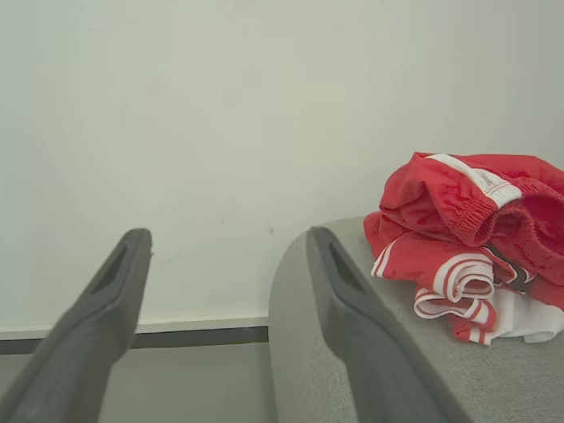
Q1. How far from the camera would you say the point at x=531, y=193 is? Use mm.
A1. 300 millimetres

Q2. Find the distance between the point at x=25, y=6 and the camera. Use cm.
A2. 52.5 centimetres

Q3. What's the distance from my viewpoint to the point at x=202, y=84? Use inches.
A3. 23.3 inches

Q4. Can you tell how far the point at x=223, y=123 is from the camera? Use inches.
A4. 24.3 inches

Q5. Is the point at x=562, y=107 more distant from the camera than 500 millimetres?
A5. Yep

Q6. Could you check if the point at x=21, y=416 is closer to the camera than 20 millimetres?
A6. Nope

